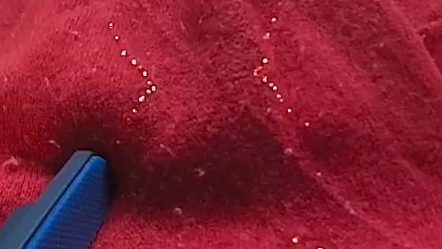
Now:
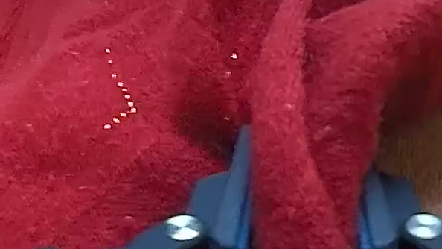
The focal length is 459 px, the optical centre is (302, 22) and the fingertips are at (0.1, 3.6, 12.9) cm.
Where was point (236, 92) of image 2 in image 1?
[280, 55]
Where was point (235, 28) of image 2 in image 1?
out of view
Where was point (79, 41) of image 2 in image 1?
[76, 15]
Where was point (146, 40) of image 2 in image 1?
[154, 12]
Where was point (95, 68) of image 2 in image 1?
[102, 45]
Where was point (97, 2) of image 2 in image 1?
out of view
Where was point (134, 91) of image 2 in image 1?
[151, 66]
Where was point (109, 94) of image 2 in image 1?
[123, 72]
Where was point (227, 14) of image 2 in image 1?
out of view
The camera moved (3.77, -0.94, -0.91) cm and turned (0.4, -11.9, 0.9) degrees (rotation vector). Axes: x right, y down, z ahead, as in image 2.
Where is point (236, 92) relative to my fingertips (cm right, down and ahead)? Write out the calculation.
Same point in image 1: (280, 55)
Lens distortion: small
Without the rotation = (280, 55) rotated by (-0.4, 11.9, -0.9) degrees = (377, 58)
Parallax in x = 377 - 236 = 141 px
Pixels from centre = 377 - 302 = 75 px
Depth = (focal length * move right - pixels from centre * move ahead) / parallax = (459 * 3.77 - 75 * (-0.91)) / 141 = (1730.43 - (-68.25)) / 141 = 1798.68 / 141 = 12.8 cm
Right of the camera = (x - centre x) * depth / focal length = (236 - 302) * 12.8 / 459 = -1.8 cm
Down from the camera = (y - centre y) * depth / focal length = (92 - 22) * 12.8 / 459 = 2.0 cm
Offset = (right, down, depth) - fingertips = (-1.8, 2.0, 12.8) - (0.1, 3.6, 12.9) = (-1.9, -1.6, -0.1) cm
Would closing now pinch that exact spot? maybe
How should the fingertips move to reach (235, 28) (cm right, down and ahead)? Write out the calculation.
Same point in image 1: out of view, so can't triangulate
Estimated depth ~ 14.2 cm
Right of the camera = (x - centre x) * depth / focal length = (235 - 302) * 14.2 / 459 = -2.1 cm
Down from the camera = (y - centre y) * depth / focal length = (28 - 22) * 14.2 / 459 = 0.2 cm
Offset = (right, down, depth) - fingertips = (-2.1, 0.2, 14.2) - (0.1, 3.6, 12.9) = (-2.2, -3.4, 1.3) cm
Would closing now pinch that exact spot? no
